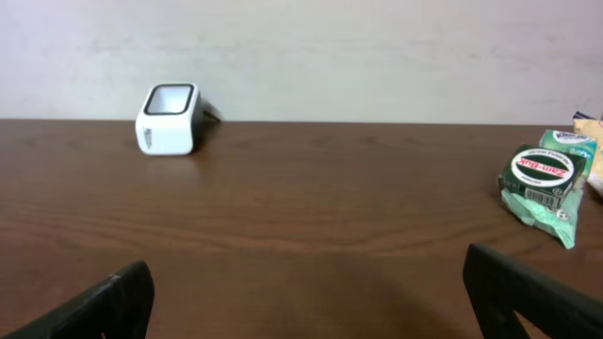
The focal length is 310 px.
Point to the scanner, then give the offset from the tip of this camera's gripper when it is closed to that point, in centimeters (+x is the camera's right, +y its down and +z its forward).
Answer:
(170, 119), offset (-19.8, -11.1, 37.6)

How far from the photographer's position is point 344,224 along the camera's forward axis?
36.0 cm

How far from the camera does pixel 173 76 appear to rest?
0.582m

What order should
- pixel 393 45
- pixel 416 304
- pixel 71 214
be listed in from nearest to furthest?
pixel 416 304, pixel 71 214, pixel 393 45

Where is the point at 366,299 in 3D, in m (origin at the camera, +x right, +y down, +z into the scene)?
(0.061, 0.119, 0.275)

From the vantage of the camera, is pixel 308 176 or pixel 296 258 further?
pixel 308 176

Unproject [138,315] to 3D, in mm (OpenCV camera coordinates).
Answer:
(-44, 40, 82)

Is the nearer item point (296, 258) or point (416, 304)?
point (416, 304)

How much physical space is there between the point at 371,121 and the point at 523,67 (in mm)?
285

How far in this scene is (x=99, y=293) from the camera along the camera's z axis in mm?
71

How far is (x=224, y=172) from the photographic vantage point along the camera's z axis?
1.498 ft

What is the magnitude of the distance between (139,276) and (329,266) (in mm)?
245

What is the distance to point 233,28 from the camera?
0.536 meters

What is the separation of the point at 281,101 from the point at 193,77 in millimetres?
172

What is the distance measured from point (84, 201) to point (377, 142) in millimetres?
453

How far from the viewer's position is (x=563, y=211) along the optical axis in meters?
0.332

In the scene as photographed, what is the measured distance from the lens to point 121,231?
13.76 inches

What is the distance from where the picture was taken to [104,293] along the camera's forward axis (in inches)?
2.87
